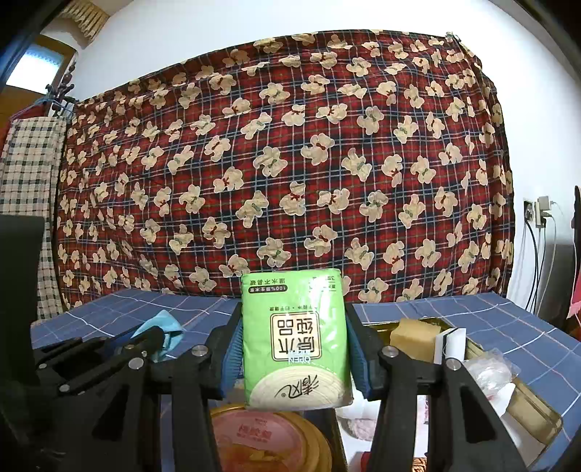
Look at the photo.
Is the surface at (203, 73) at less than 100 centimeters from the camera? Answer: yes
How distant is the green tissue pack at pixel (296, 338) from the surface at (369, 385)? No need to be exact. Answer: The real-world distance between the surface at (369, 385) and the green tissue pack at pixel (296, 338) is approximately 4 centimeters.
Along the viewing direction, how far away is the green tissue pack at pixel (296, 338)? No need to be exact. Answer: Relative to the camera, the green tissue pack at pixel (296, 338) sits at a depth of 9 centimeters.
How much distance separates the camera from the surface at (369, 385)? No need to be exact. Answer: The distance between the lens and the surface at (369, 385) is 6 centimeters.
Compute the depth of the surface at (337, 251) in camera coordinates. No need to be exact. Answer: From the look of it, the surface at (337, 251) is 51 centimeters from the camera.
